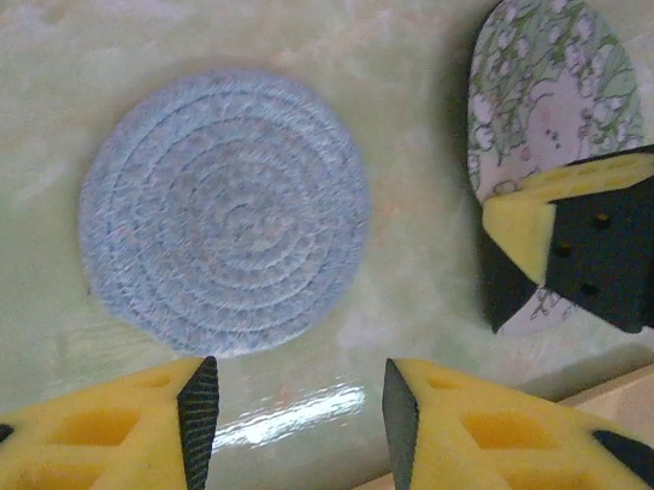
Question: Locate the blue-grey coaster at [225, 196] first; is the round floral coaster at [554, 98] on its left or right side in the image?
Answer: right

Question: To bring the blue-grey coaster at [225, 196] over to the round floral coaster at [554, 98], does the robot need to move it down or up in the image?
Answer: up

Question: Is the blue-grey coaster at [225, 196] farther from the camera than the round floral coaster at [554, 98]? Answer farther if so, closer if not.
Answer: closer

